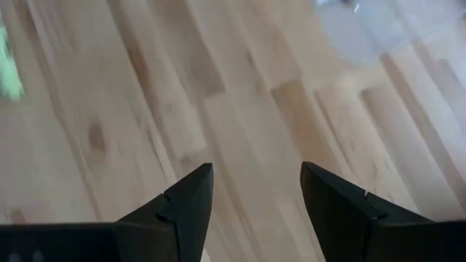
TCP correction for the light green marker seen at (12, 86): 10.2 in to the left, 0.5 in up
forward TCP travel left to the light green marker seen at (12, 86): 6.3 in
